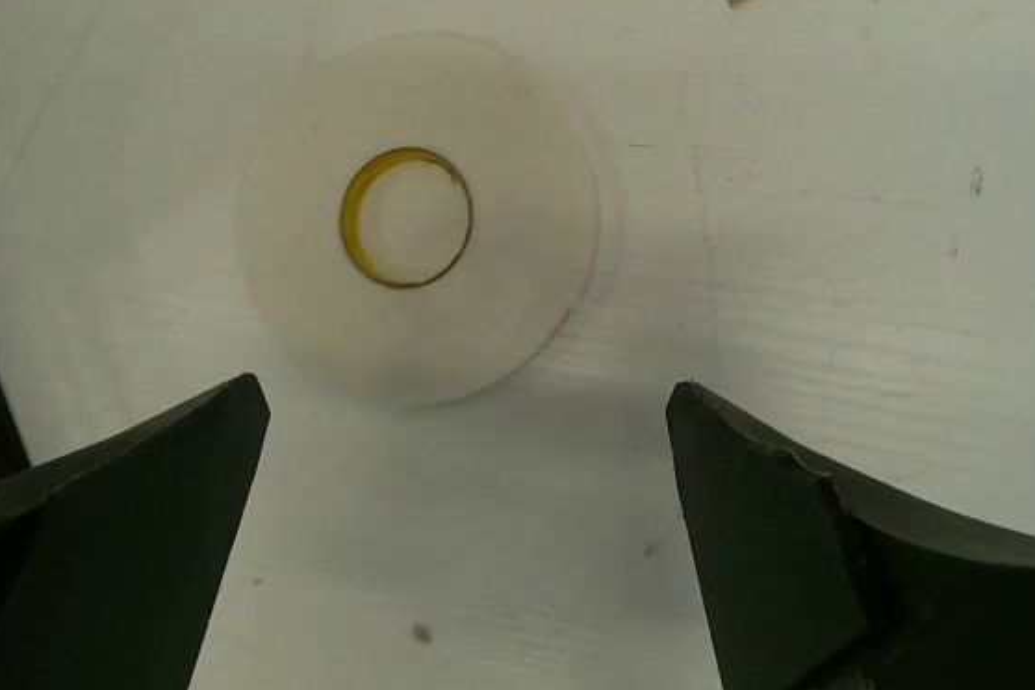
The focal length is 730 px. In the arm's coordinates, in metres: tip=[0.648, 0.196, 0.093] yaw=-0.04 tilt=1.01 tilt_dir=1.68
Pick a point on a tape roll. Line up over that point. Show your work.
Tape roll: at (418, 217)
Going straight down, the gripper lands at: (525, 398)
Gap right in the picture ≈ -0.033 m
Gap up in the picture ≈ 0.054 m
Picture right, in the arm's axes = (cos(yaw), sin(yaw)) = (cos(-0.04), sin(-0.04)) = (0.999, -0.040)
Picture up, in the arm's axes = (-sin(yaw), cos(yaw)) = (0.040, 0.999)
Move = gap right × picture right + gap up × picture up = -0.033 × (0.999, -0.040) + 0.054 × (0.040, 0.999) = (-0.031, 0.055) m
New position = tip + move = (0.648, 0.196) + (-0.031, 0.055) = (0.617, 0.251) m
Distance to move = √((-0.031)² + 0.055²) = 0.063 m
Lined up to begin with (within 0.02 m)? 0.063 ≥ 0.02, so no
